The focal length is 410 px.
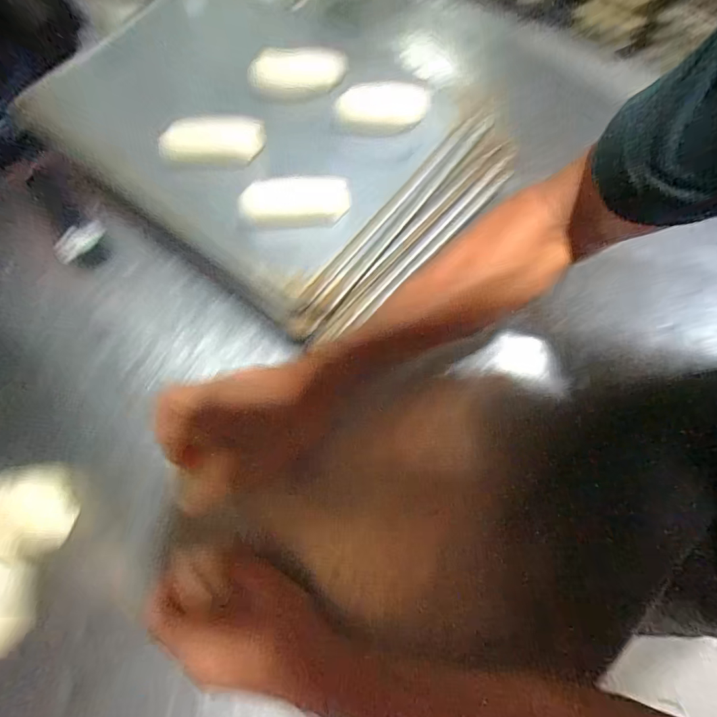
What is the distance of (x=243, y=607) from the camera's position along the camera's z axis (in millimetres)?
293

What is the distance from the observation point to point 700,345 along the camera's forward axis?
0.435 m

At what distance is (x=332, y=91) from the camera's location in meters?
0.482

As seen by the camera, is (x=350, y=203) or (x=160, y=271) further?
(x=160, y=271)

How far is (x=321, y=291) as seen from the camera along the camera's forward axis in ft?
1.308

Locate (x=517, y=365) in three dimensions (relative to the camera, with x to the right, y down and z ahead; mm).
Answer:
(176, 8, 450)

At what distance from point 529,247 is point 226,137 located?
0.332 metres

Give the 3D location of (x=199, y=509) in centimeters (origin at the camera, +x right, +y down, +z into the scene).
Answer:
(-12.6, 12.0, 32.2)

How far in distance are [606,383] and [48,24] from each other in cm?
104.3

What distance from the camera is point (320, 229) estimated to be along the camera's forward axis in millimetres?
423

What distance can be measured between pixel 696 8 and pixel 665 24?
90 mm

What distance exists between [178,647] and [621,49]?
2214mm

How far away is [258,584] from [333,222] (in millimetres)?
335

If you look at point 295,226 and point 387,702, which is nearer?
point 387,702

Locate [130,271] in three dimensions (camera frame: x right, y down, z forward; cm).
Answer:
(-26.5, -10.1, 47.3)

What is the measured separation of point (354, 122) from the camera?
0.446m

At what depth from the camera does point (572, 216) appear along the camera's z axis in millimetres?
285

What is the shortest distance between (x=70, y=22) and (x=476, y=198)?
78.8cm

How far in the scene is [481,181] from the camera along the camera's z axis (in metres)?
0.461

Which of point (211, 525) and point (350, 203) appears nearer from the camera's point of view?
point (211, 525)

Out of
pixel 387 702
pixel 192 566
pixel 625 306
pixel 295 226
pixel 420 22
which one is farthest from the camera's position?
pixel 420 22

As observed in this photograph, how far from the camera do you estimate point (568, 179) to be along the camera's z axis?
0.928 ft

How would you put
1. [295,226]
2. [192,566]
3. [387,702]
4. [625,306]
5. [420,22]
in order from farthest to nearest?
[420,22]
[625,306]
[295,226]
[192,566]
[387,702]
